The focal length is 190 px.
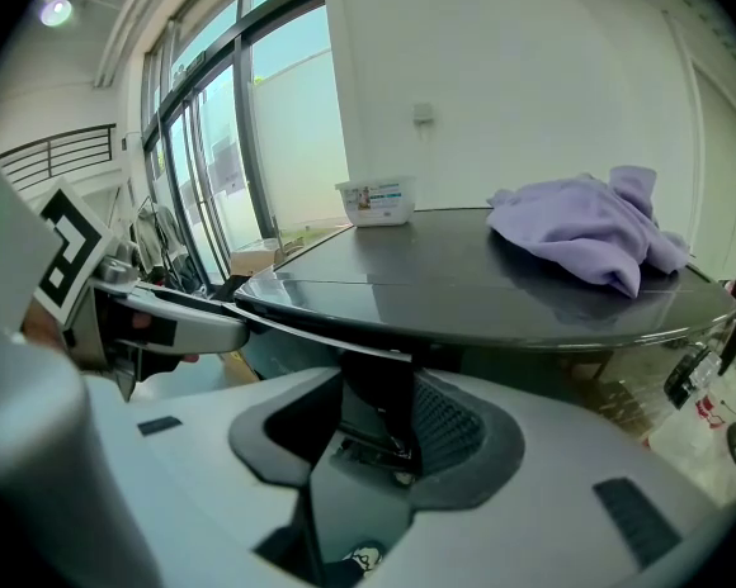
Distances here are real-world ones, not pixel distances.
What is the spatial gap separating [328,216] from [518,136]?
46.65 inches

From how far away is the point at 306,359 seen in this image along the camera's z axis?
4.96 inches

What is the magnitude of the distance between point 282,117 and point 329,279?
1595 millimetres

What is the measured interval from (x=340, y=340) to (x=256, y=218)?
1.74 meters

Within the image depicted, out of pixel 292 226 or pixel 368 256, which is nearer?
pixel 368 256

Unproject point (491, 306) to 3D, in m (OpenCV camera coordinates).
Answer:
(0.075, 0.009, 0.103)

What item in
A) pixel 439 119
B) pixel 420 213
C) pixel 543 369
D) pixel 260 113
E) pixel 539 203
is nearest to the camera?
pixel 543 369

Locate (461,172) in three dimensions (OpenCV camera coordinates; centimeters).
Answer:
(39.7, -51.3, 66.4)

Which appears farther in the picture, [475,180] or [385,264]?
[475,180]

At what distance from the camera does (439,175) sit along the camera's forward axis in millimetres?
699

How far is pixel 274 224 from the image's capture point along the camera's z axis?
89.3 cm

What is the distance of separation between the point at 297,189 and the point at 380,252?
1.36m

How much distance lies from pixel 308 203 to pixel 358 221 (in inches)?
42.95

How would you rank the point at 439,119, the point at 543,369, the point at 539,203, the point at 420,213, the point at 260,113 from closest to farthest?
the point at 543,369 < the point at 539,203 < the point at 420,213 < the point at 439,119 < the point at 260,113

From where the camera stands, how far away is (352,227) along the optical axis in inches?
15.48

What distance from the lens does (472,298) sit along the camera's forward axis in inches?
4.33

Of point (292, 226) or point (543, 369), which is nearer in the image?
point (543, 369)

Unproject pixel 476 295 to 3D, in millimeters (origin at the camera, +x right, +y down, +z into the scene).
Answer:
(69, 2, 111)

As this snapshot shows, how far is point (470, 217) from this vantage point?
28.9 cm

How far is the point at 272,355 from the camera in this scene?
0.14m

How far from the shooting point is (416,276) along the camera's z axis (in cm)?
13.5

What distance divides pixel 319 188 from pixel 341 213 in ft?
0.79

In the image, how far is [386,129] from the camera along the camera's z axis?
25.88 inches
